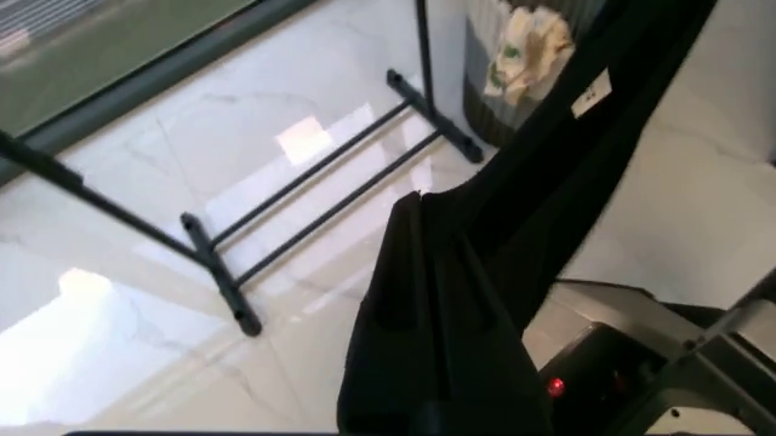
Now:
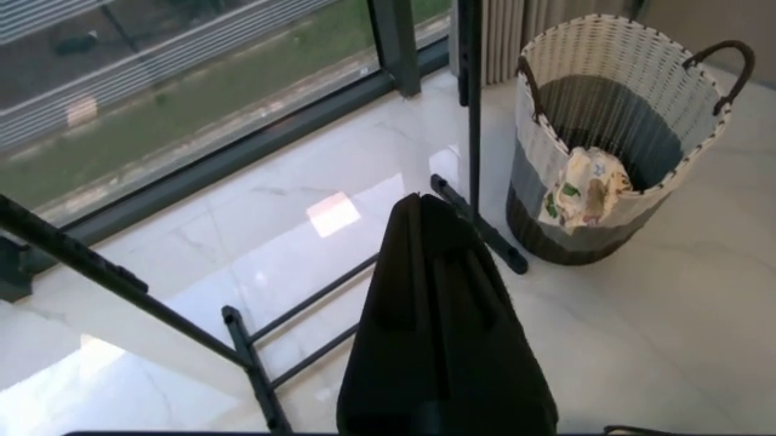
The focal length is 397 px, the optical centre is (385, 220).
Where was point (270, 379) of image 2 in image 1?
[234, 277]
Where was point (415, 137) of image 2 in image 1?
[370, 33]
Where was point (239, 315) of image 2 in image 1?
[198, 221]
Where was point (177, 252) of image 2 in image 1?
[129, 166]
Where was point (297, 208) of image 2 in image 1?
[251, 114]
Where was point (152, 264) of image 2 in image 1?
[103, 180]
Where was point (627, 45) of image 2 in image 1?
out of view
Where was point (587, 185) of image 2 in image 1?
[525, 42]
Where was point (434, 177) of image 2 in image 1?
[390, 73]
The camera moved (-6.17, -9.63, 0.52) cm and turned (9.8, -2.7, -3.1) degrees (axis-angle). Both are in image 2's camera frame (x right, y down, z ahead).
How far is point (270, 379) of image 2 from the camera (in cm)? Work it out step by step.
Same point in image 1: (234, 277)
Lens distortion: small
Corrected for the turn = (234, 277) rotated by (-9.8, 2.7, 3.1) degrees = (245, 339)
Parallax in y = 339 - 379 = -40 px
Pixels from centre = 339 - 220 = 119 px
Depth = (focal length × move down - pixels from centre × move ahead) / parallax = (397 × (-9.63) - 119 × 0.52) / (-40) = (-3823.11 - 61.88) / (-40) = -3884.99 / (-40) = 97.1 cm
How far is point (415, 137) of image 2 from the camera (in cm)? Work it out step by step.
Same point in image 1: (370, 33)
Lens distortion: small
Corrected for the turn = (370, 33) rotated by (-9.8, 2.7, 3.1) degrees = (397, 110)
Parallax in y = 110 - 137 = -27 px
Pixels from centre = 110 - 220 = -110 px
Depth = (focal length × move down - pixels from centre × move ahead) / parallax = (397 × (-9.63) - (-110) × 0.52) / (-27) = (-3823.11 - (-57.2)) / (-27) = -3765.91 / (-27) = 139.5 cm
